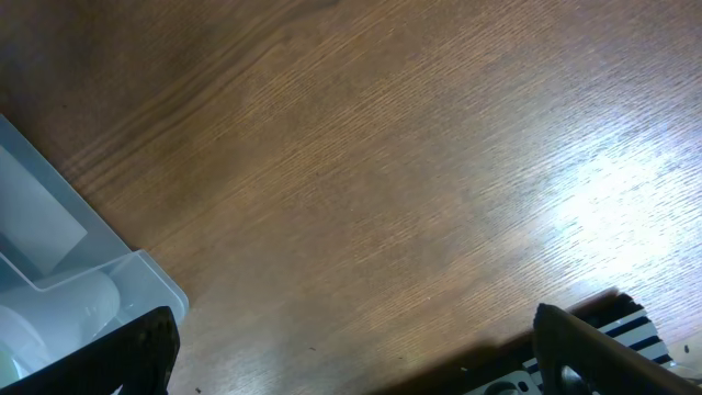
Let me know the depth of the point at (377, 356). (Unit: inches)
13.0 inches.
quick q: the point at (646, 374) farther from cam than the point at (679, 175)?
No.
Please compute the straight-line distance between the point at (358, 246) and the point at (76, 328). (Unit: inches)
8.9 inches.
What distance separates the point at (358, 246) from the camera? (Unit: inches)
12.0 inches.
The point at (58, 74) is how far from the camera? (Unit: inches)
11.5 inches.
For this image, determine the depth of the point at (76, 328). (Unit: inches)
10.6 inches.
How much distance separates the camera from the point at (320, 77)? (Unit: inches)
10.7 inches.
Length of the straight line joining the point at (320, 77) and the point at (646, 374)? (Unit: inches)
10.0 inches.
